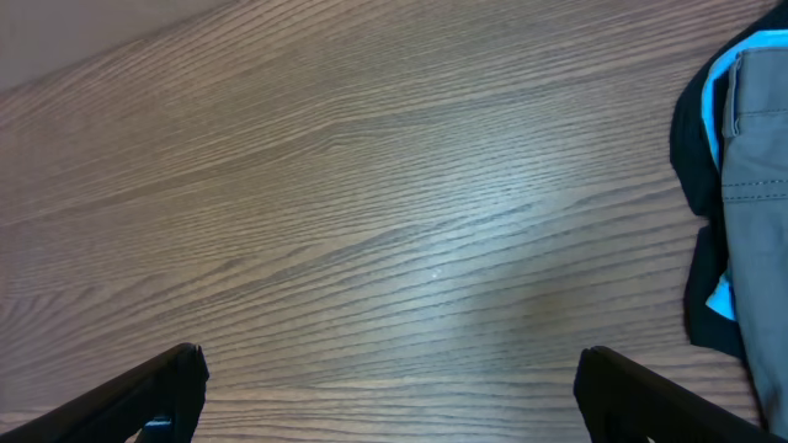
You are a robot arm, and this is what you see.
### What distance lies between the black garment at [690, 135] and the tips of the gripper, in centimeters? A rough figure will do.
28 centimeters

